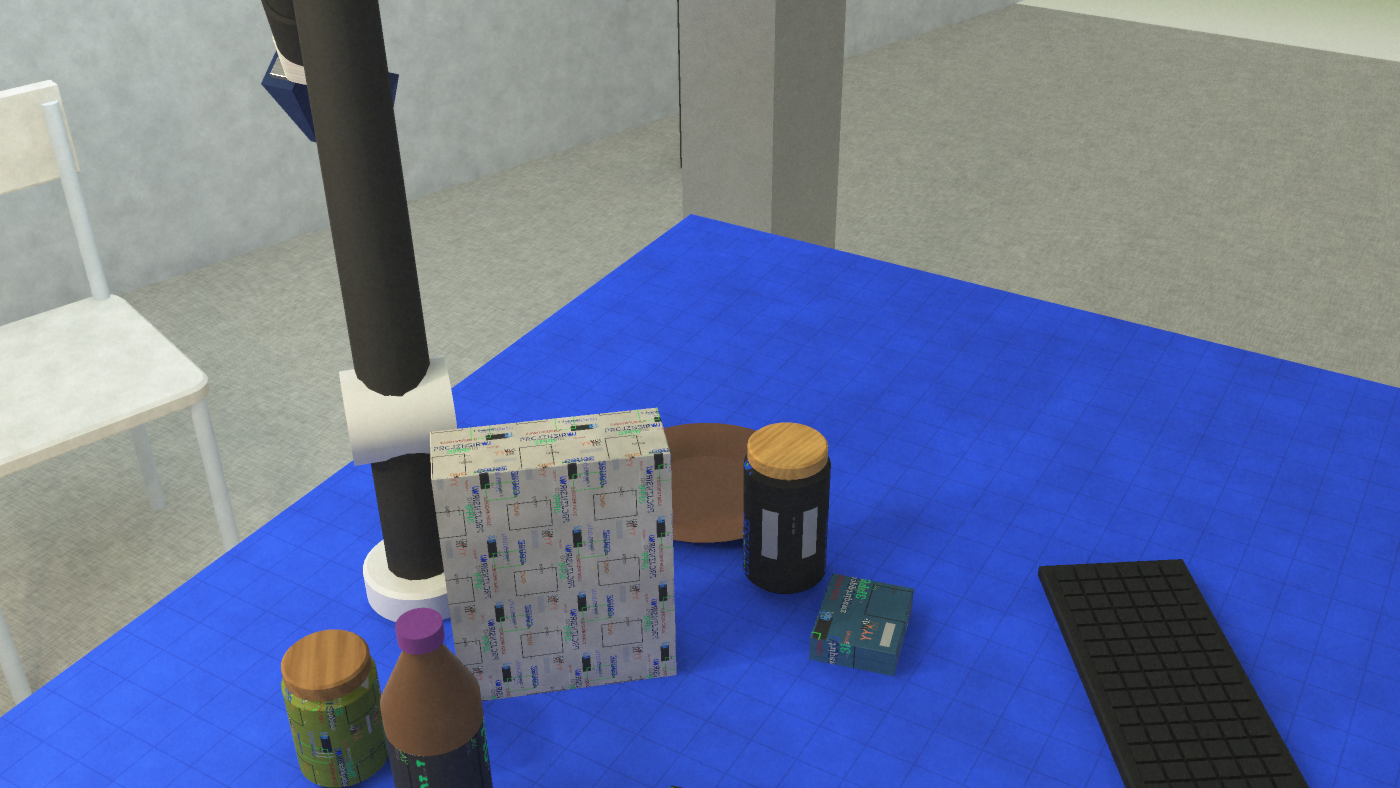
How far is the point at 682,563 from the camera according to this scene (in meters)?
1.273

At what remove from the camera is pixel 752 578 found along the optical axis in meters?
1.237

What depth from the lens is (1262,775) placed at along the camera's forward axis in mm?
1036

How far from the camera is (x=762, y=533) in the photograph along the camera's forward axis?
3.940 feet

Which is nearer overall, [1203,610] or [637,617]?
[637,617]

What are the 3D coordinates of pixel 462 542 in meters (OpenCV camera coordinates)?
(-0.176, 0.110, 1.041)

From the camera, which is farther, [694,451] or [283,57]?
[694,451]

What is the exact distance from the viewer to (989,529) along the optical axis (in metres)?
1.311

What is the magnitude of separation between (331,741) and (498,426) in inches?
10.22

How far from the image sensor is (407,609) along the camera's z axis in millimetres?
1194

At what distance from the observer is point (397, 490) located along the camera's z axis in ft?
3.780

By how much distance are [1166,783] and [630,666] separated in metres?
0.418

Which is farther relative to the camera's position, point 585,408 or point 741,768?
point 585,408

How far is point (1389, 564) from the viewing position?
126.2 cm

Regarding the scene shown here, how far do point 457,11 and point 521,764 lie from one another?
3.029 metres

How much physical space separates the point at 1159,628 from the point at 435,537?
2.007ft

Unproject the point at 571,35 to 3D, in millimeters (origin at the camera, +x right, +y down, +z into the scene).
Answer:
(-370, -1032, 4037)
